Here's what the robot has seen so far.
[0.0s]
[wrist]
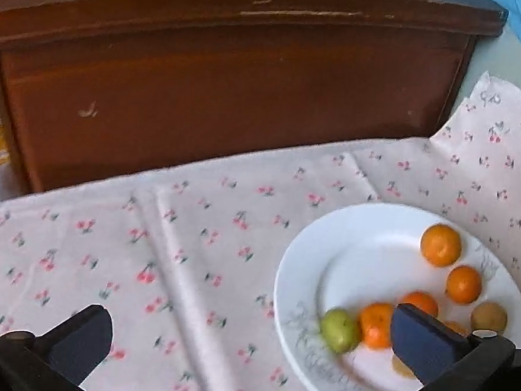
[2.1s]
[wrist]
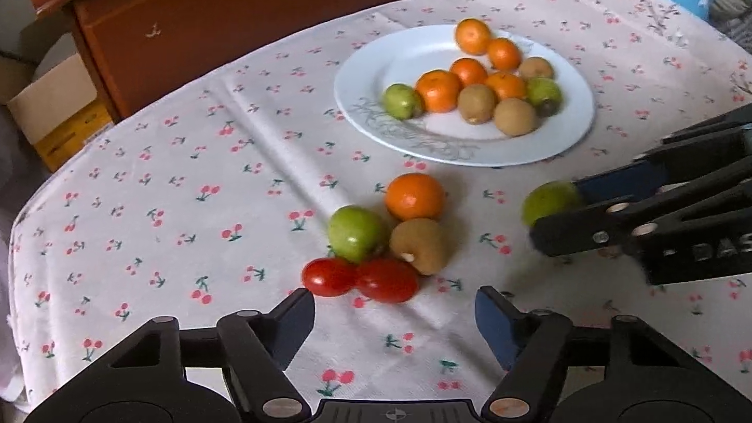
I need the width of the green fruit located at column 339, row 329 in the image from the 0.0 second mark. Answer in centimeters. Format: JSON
{"value_cm": 2.5}

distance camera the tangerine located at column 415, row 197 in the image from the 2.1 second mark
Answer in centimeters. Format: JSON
{"value_cm": 20.0}

